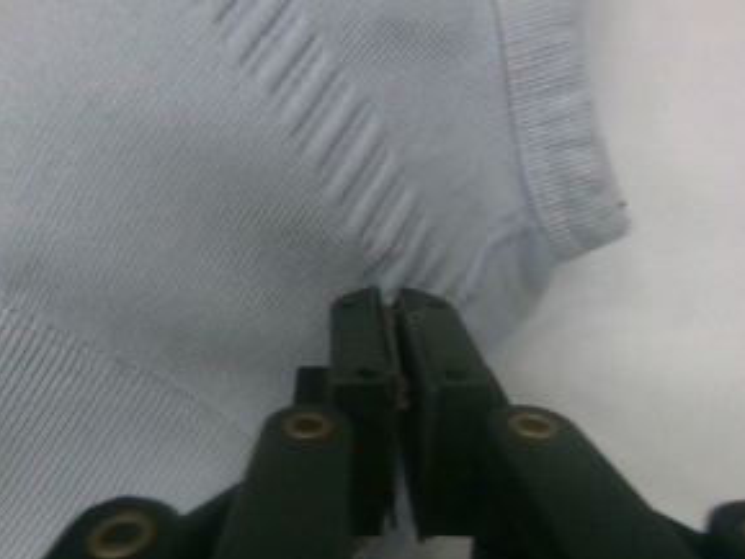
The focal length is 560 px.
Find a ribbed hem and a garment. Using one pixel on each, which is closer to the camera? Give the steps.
Ribbed hem: pixel (565, 163), depth ≈ 13.5 cm
Garment: pixel (101, 181), depth ≈ 9.7 cm
Compare the depths: 9.7 < 13.5
Answer: garment
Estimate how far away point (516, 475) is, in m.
0.061
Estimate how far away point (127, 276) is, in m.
0.098
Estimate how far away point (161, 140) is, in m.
0.099
